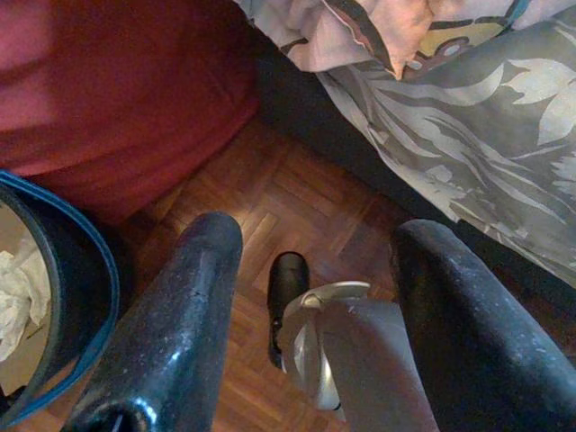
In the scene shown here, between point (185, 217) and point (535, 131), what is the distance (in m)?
0.527

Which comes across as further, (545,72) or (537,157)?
(537,157)

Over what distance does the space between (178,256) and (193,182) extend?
23.43 inches

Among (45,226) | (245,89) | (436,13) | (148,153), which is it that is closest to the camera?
(436,13)

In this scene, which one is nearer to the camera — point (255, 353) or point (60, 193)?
point (60, 193)

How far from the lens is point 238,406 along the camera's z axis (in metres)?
0.625

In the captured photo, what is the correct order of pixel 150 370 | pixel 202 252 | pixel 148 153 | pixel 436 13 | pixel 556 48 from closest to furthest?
pixel 150 370, pixel 202 252, pixel 436 13, pixel 556 48, pixel 148 153

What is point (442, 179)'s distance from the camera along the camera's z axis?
416 millimetres

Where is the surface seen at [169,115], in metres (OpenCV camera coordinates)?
(-0.151, -0.126, 0.456)

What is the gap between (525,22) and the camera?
0.204m

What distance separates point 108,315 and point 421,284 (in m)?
0.481

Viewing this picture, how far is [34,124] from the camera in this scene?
1.056 feet

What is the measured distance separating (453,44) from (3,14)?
29.6cm

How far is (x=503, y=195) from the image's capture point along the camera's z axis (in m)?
0.372

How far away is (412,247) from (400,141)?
0.326 m

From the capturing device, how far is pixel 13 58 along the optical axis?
0.272 meters

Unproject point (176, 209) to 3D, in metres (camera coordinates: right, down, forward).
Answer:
(-0.200, -0.011, 0.643)

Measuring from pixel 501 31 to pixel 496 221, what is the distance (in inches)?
10.93

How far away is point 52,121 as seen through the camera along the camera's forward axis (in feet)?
1.089

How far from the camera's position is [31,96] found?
303 millimetres

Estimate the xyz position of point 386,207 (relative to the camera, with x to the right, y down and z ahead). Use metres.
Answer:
(0.176, -0.014, 0.653)

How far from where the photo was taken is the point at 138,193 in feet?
1.774

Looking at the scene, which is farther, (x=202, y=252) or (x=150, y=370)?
(x=202, y=252)
